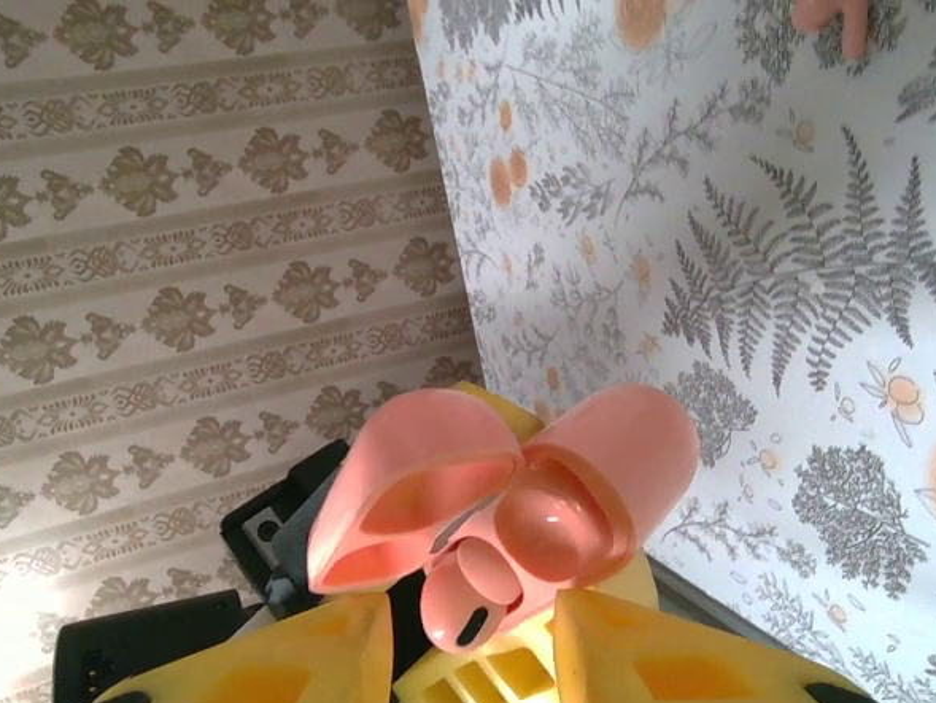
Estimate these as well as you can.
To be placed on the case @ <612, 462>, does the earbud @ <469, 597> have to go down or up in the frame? up
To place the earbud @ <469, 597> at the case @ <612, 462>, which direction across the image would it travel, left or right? right
